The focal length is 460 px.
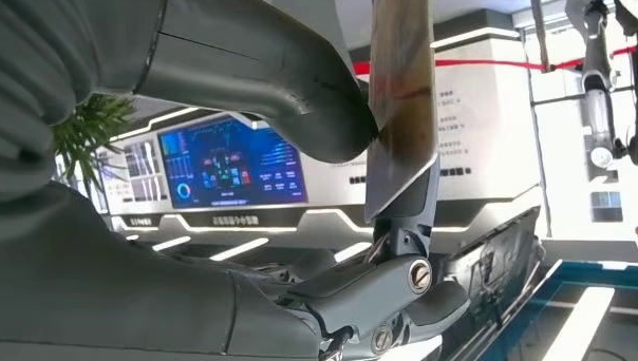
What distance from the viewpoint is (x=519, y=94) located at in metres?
5.19

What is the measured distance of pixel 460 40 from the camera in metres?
5.04

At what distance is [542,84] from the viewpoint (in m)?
5.43

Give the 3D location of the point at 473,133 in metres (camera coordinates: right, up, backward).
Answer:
(1.800, 0.545, -5.113)

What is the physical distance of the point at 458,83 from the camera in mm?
5138

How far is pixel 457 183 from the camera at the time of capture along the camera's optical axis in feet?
17.61

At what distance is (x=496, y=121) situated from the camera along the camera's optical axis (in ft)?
16.06

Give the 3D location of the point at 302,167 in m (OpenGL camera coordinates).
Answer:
(-0.219, 0.196, -6.869)

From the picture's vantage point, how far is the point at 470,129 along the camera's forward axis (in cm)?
513.4

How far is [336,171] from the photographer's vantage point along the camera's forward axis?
6.57 metres

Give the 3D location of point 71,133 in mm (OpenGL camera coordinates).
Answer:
(-1326, 254, -2601)

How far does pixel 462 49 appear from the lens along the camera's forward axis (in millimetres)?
5069
